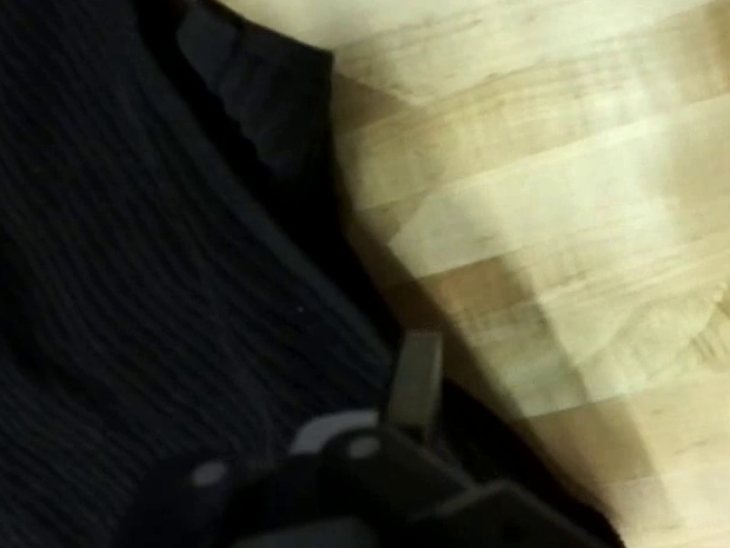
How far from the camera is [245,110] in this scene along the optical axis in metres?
0.24

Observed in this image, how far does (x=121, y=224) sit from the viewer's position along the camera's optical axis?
0.30 metres

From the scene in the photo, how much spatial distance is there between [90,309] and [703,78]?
0.21m

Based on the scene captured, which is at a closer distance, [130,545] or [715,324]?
[130,545]

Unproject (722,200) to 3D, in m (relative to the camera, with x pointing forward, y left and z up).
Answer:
(0.238, -0.104, 0.021)

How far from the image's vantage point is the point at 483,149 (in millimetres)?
268

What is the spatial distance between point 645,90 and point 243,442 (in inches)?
6.67

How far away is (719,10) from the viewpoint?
23.3 centimetres

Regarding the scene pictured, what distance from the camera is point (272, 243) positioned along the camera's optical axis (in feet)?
0.82

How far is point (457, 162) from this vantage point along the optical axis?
0.27m

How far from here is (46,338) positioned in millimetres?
314

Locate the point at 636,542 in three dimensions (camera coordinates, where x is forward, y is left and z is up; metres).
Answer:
(0.262, -0.085, -0.085)

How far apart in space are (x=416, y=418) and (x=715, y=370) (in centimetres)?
15.3

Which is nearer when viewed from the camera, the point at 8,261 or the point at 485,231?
the point at 485,231

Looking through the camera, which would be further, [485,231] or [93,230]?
[93,230]

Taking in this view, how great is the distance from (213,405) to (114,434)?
0.132 ft

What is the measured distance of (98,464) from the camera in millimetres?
317

